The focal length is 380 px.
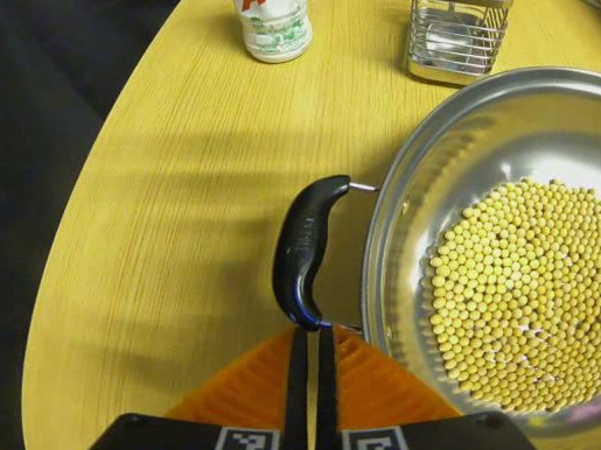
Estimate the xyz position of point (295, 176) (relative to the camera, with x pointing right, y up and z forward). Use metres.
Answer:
(-0.003, 0.038, 0.259)

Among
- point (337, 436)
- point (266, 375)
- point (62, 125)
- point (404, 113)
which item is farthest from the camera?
point (62, 125)

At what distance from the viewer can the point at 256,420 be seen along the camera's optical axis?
0.090 meters

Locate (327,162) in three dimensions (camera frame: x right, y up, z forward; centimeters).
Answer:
(1.9, 5.0, 26.2)

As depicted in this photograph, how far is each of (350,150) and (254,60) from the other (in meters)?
0.145

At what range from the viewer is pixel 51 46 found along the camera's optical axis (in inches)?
19.24

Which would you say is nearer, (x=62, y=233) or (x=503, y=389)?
(x=503, y=389)

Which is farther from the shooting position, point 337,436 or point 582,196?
point 582,196

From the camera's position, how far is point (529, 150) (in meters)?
0.216

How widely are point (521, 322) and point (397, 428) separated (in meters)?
0.158

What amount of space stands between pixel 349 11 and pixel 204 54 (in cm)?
16.5

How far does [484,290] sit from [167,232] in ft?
0.690

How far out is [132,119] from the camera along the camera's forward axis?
0.293m

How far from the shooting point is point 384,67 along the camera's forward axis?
0.295m

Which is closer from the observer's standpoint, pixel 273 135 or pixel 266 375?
pixel 266 375

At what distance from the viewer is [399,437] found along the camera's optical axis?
7.5cm

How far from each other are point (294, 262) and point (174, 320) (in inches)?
4.76

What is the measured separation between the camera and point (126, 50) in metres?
0.612

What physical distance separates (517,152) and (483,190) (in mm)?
39

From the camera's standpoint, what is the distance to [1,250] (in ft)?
1.748

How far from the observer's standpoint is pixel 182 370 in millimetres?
210

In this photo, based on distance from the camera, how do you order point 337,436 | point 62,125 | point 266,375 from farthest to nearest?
1. point 62,125
2. point 266,375
3. point 337,436

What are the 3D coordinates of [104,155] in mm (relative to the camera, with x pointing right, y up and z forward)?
(-166, 60, 279)
